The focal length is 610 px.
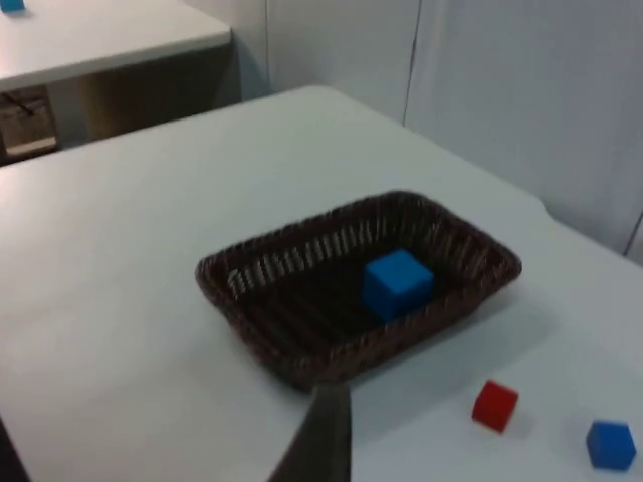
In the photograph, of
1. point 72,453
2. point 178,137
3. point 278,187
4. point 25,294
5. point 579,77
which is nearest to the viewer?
point 72,453

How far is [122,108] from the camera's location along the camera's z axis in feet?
6.31

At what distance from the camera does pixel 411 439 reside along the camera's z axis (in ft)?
1.73

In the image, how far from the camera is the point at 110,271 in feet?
2.26

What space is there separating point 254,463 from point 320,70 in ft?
2.66

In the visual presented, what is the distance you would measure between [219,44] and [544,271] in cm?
89.9

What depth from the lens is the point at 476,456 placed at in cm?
51.8

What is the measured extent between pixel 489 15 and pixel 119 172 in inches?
21.30

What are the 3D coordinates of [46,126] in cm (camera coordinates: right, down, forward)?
(-107.6, -52.2, 243.2)

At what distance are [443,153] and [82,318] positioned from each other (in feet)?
1.91

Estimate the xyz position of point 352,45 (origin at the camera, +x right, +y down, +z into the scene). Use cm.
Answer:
(5.4, -35.9, 103.7)

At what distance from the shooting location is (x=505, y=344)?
2.048 feet

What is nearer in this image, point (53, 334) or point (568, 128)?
point (53, 334)

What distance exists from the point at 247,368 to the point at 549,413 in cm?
27.9

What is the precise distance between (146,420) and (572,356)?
1.350 feet

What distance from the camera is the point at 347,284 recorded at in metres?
0.67

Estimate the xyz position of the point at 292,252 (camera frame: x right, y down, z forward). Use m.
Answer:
(-0.030, -0.006, 0.659)

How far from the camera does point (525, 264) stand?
732mm

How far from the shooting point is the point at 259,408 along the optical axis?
54.7cm

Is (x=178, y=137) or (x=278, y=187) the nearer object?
(x=278, y=187)

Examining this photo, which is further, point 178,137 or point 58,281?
point 178,137

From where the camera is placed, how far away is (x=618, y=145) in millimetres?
734

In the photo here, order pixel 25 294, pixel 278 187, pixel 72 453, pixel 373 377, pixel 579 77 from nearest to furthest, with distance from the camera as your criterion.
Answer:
pixel 72 453 → pixel 373 377 → pixel 25 294 → pixel 579 77 → pixel 278 187
